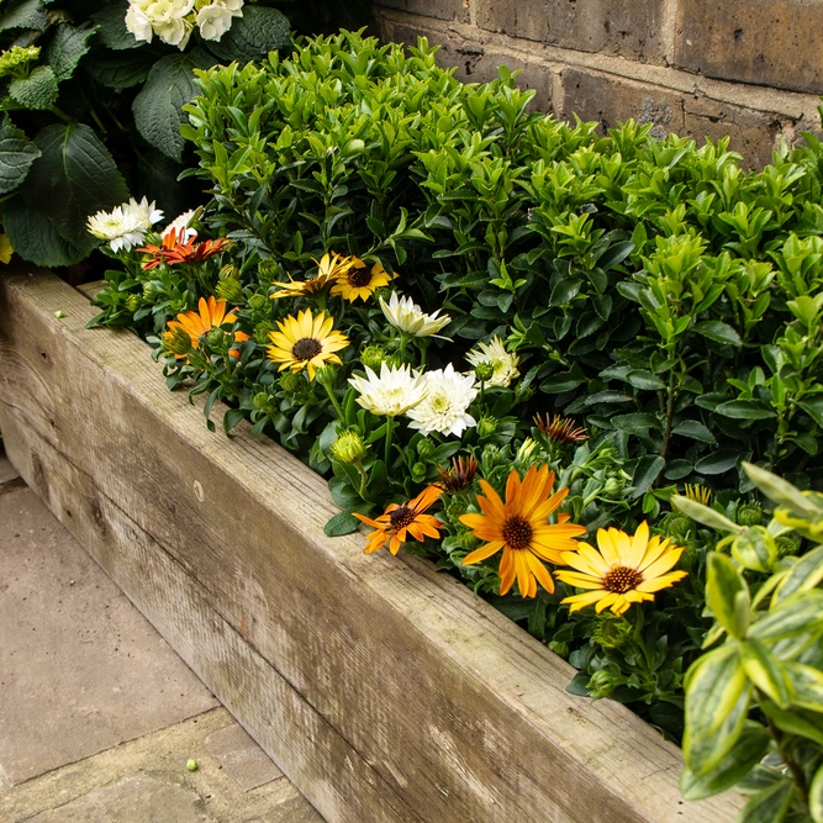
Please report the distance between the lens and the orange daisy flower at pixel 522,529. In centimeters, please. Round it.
79 centimetres
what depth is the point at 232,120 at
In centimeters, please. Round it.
107 centimetres
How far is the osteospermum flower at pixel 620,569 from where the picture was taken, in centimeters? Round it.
75 centimetres
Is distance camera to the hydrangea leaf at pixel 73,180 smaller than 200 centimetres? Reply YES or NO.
YES
